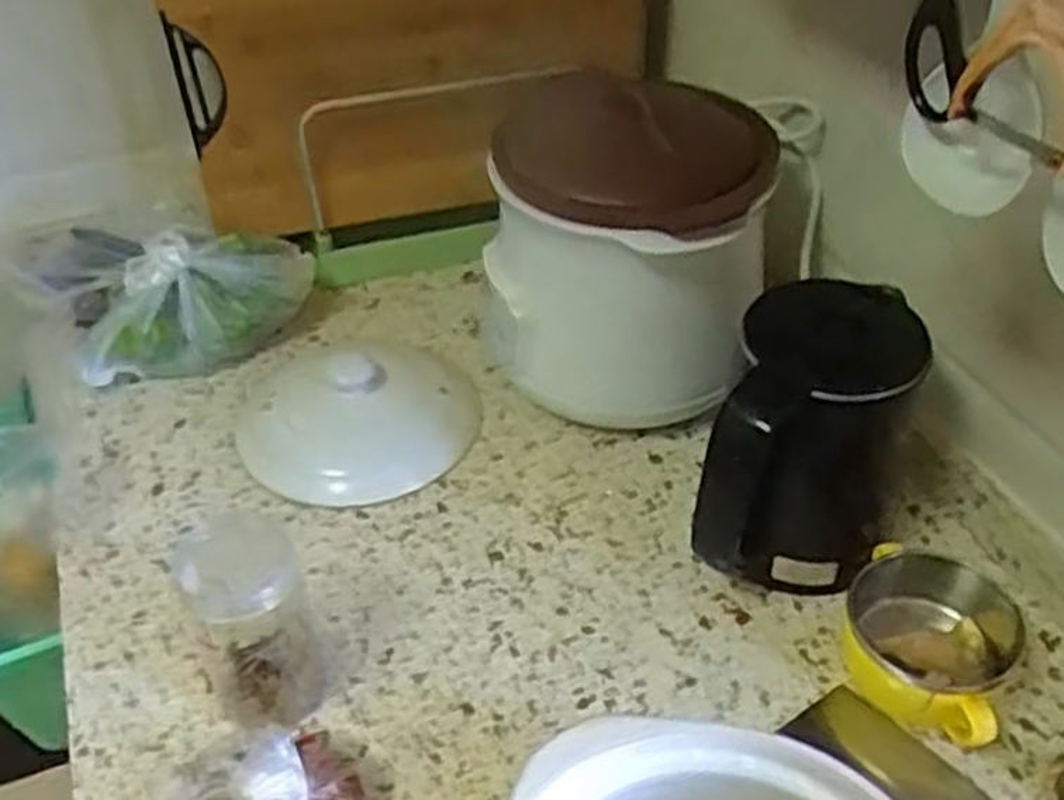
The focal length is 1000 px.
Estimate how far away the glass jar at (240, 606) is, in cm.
56.7
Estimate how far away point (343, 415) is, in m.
0.740
